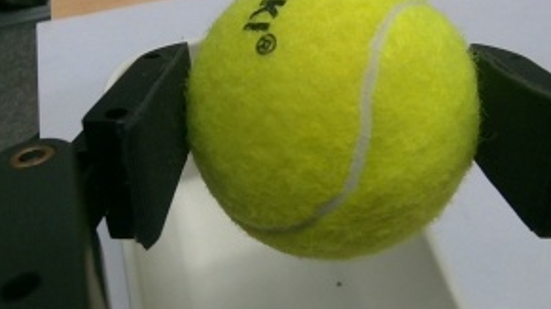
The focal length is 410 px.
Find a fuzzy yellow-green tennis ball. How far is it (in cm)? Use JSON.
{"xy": [332, 99], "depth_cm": 7.7}
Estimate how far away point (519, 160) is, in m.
0.088
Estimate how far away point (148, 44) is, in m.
0.286
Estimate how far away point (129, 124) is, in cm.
7.4
